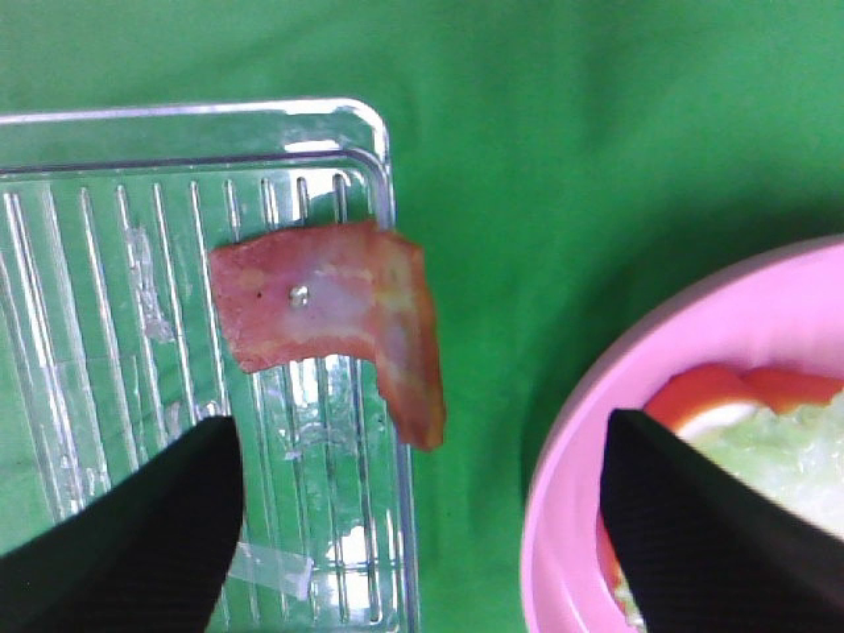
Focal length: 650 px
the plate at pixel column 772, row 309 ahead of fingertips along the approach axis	0.082 metres
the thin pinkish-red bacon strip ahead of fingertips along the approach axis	0.089 metres
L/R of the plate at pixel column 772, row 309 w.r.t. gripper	right
